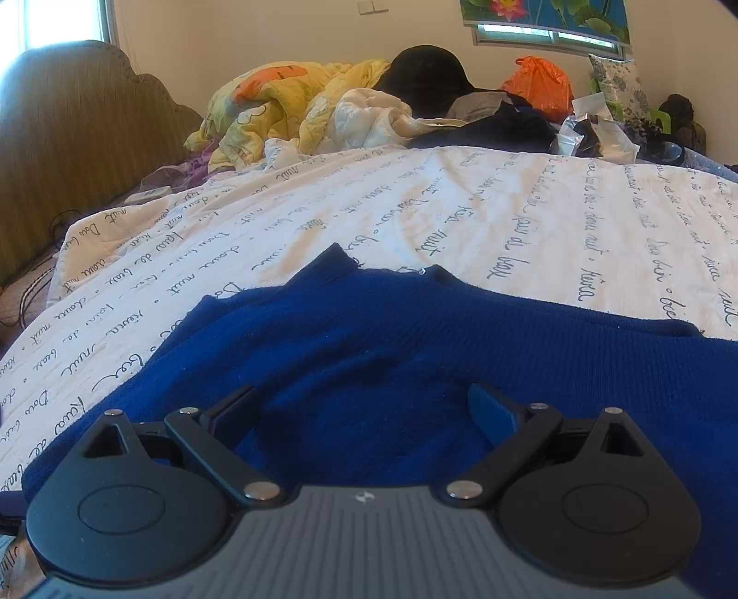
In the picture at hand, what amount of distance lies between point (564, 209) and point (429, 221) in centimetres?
15.0

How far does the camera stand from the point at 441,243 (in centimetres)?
28.2

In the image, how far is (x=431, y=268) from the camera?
0.230m

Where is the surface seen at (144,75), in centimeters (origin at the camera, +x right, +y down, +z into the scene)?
(-110.5, -116.9, 115.7)

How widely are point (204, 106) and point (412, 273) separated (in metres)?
2.244

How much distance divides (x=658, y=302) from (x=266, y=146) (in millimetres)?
708

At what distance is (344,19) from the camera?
1.515 m

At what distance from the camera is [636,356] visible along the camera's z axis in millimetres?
140

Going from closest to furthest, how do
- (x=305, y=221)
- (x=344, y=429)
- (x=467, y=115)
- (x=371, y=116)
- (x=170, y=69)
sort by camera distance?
(x=344, y=429) → (x=305, y=221) → (x=371, y=116) → (x=467, y=115) → (x=170, y=69)

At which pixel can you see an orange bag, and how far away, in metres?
(540,88), 1.036 metres

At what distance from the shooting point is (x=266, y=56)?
64.95 inches

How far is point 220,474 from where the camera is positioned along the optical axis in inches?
2.38

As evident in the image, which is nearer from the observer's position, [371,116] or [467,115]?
[371,116]

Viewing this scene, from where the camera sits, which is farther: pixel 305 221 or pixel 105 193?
pixel 105 193

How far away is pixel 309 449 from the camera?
12.2cm

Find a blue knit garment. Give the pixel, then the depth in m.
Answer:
(415, 341), 0.176 m

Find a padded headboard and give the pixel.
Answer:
[69, 138]

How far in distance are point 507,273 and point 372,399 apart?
0.154m

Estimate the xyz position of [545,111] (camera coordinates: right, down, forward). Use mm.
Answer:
(683, -747, 1013)

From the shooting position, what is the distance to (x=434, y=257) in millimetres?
265
